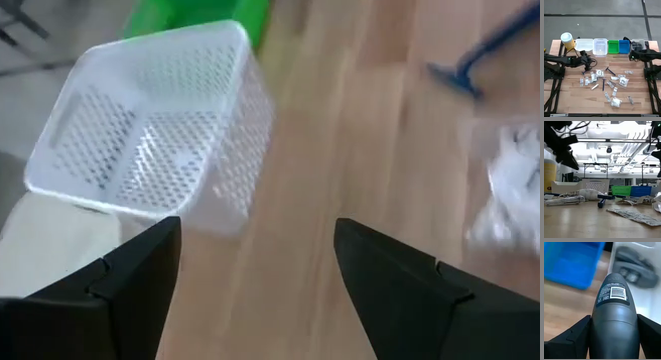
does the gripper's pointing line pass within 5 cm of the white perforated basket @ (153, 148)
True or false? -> false
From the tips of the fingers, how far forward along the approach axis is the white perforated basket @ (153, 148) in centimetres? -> about 22.9 cm
